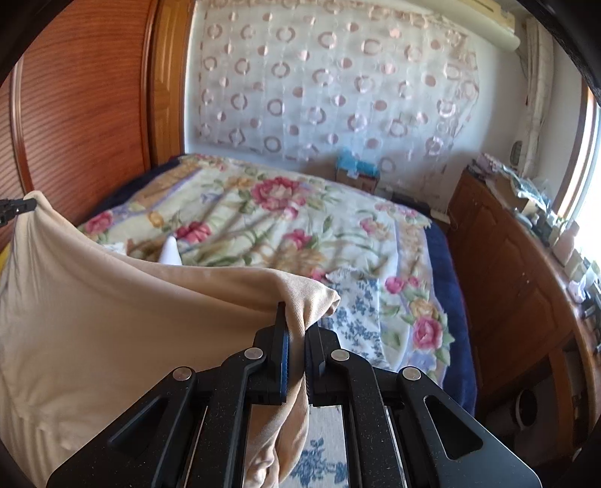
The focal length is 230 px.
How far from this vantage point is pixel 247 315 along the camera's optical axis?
0.128 metres

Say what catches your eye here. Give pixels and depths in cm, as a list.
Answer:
- floral blanket (301, 225): 84.1 cm

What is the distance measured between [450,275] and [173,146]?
89.14 inches

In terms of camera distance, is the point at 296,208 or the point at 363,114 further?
the point at 363,114

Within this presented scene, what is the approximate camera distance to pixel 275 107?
1551 mm

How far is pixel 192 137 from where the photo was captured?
186.1cm

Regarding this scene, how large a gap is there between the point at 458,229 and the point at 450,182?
1.304 ft

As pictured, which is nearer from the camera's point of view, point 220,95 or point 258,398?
point 258,398

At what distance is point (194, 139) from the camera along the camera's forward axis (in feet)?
6.139

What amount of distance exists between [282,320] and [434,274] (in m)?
0.833

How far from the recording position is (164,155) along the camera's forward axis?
1704 mm

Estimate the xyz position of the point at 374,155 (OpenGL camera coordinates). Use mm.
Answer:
(614, 713, -1597)

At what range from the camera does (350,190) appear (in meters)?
1.129

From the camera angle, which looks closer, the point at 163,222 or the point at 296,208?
the point at 163,222

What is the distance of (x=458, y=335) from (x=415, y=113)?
149.2 centimetres

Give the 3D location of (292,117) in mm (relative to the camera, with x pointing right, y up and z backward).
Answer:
(-18, 1008, -1579)

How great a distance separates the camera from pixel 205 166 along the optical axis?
105.8 centimetres

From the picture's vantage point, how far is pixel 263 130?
1690 mm
